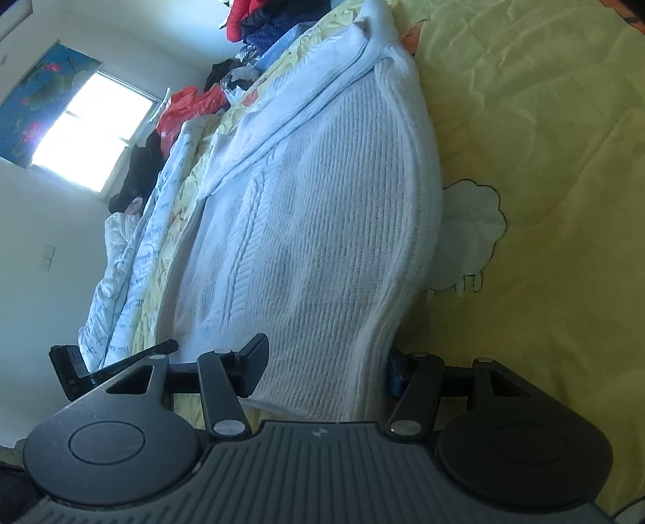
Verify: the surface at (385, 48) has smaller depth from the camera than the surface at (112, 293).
yes
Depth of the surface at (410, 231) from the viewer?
About 13.4 cm from the camera.
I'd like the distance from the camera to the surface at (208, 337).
It's 28.6 cm away.
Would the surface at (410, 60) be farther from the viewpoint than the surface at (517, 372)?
yes
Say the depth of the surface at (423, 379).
Estimated at 8.0 cm.
